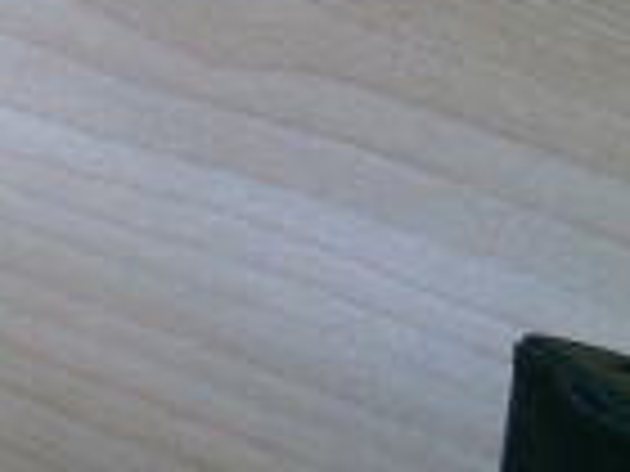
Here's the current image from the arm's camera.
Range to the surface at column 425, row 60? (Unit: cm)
about 18 cm
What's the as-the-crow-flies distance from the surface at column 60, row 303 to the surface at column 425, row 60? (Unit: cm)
about 8 cm
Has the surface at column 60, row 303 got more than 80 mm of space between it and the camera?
yes
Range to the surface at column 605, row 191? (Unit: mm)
about 177 mm
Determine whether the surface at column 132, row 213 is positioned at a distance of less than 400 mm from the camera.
yes
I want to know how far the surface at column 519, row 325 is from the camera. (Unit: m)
about 0.17 m
